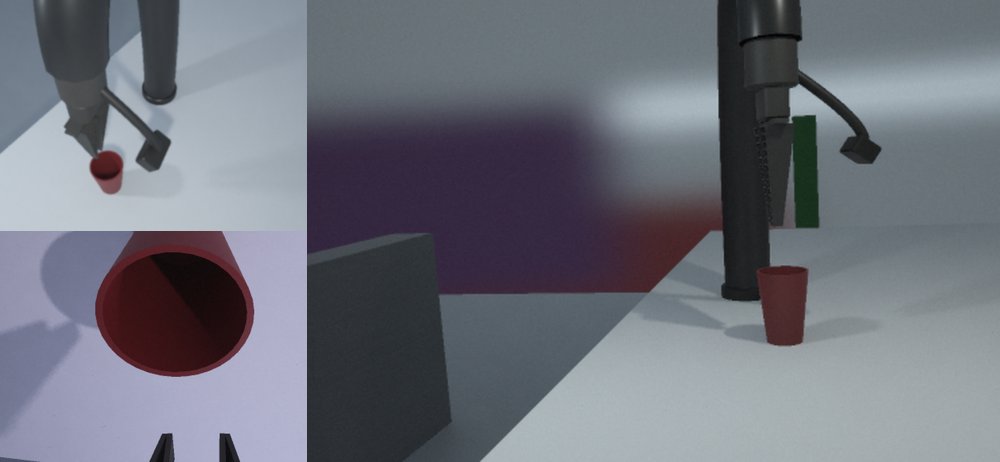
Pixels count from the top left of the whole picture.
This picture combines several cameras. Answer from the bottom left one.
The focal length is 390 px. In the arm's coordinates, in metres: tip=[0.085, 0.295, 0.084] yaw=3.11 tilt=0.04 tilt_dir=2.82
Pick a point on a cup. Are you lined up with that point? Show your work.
Cup: pixel (175, 293)
Going straight down, the gripper lands at: (194, 246)
Error right in the picture ~ -0.011 m
Error up in the picture ~ -0.015 m
Picture right, in the arm's axes = (cos(yaw), sin(yaw)) = (cos(3.11), sin(3.11)) = (-1.000, 0.032)
Picture up, in the arm's axes = (-sin(yaw), cos(yaw)) = (-0.032, -1.000)
Move = error right * picture right + error up * picture up = -0.011 * (-1.000, 0.032) + (-0.015) * (-0.032, -1.000) = (0.011, 0.015) m
Goal = tip + move = (0.085, 0.295) + (0.011, 0.015) = (0.096, 0.310) m
Length of the move = sqrt(0.011**2 + 0.015**2) = 0.019 m
Lined up (within 0.02 m)? 0.019 < 0.02, so yes
